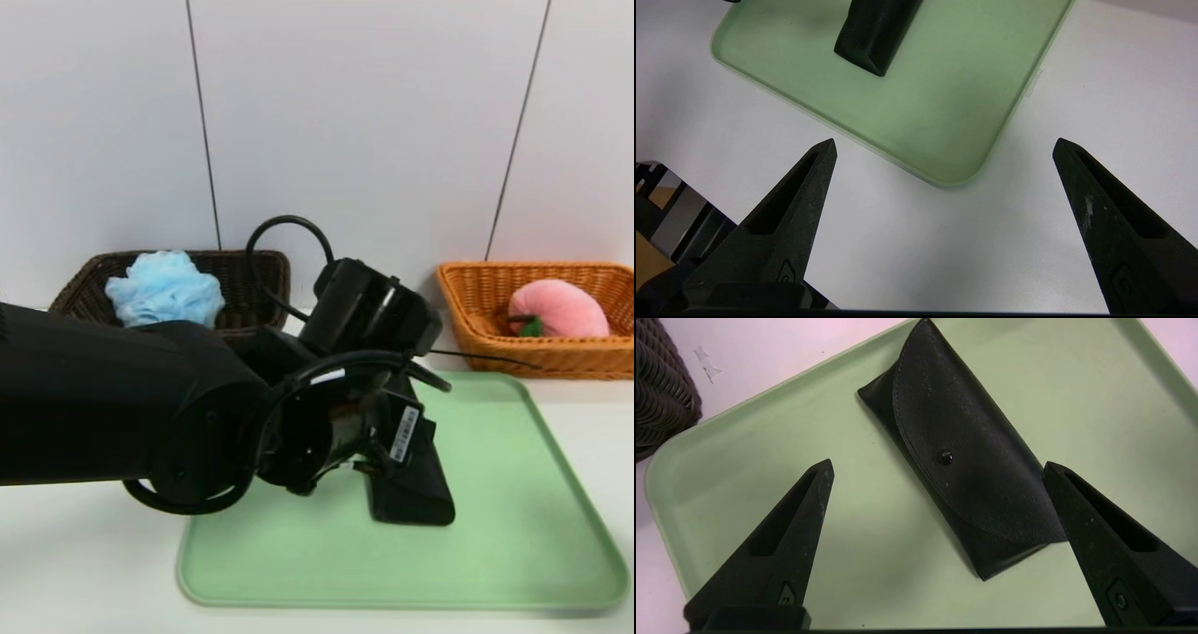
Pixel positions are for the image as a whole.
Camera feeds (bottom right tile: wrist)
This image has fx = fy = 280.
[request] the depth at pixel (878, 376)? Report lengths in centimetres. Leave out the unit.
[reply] 21.2
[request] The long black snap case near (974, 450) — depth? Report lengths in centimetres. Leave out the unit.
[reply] 17.3
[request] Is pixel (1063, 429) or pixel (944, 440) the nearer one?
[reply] pixel (944, 440)
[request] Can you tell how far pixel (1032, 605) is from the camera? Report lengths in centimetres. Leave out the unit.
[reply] 19.1
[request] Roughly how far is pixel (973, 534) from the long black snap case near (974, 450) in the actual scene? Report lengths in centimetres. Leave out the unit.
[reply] 5.2
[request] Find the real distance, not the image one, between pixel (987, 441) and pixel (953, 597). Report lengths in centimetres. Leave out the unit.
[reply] 10.7
